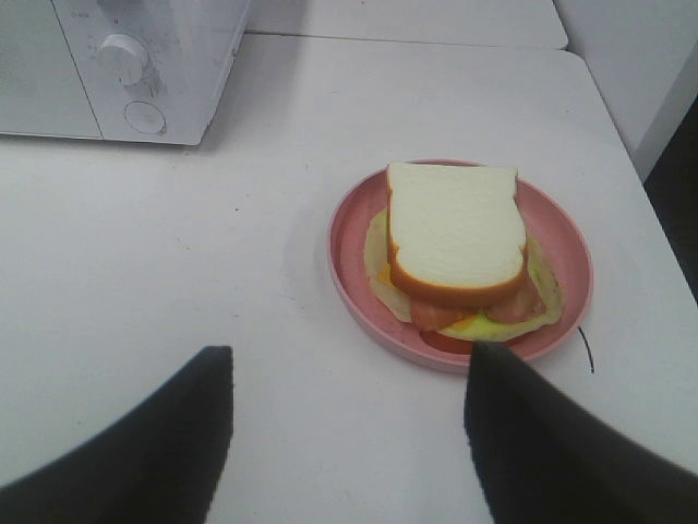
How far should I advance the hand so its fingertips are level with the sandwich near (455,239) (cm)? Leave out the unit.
27.2
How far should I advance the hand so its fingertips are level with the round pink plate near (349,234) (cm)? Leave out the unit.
32.0
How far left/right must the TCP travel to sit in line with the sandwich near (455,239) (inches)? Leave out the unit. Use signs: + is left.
-3.3
